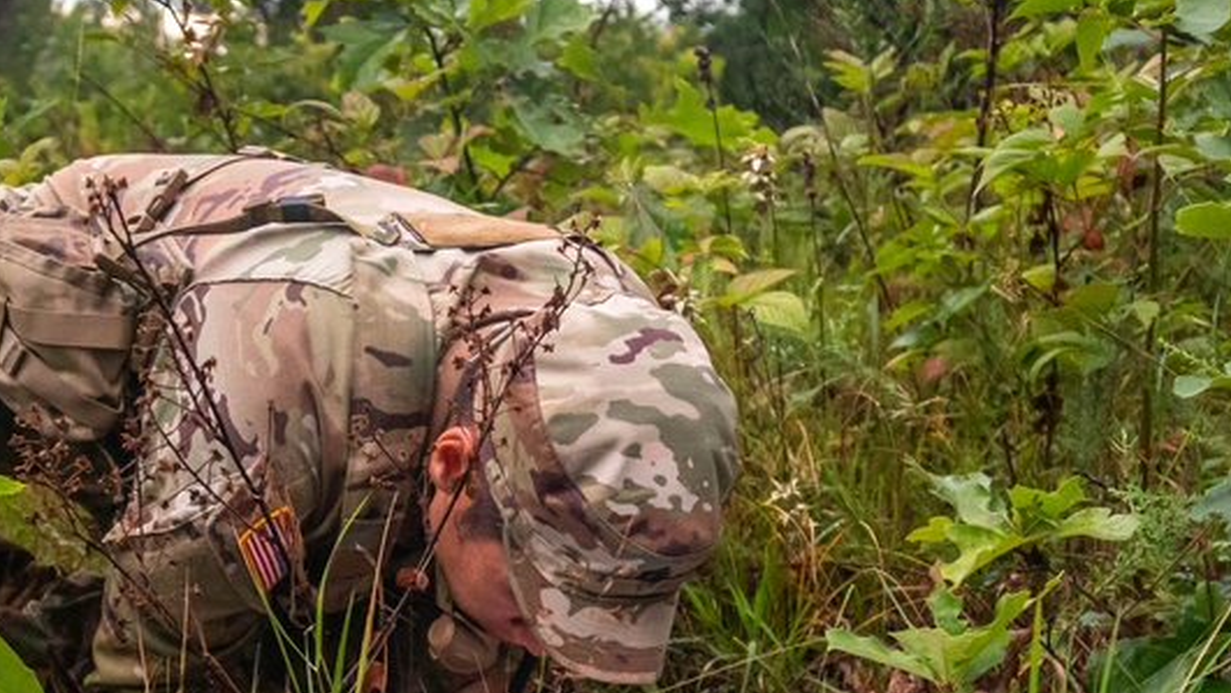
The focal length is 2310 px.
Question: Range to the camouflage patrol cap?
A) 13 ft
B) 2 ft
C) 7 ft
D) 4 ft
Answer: D) 4 ft

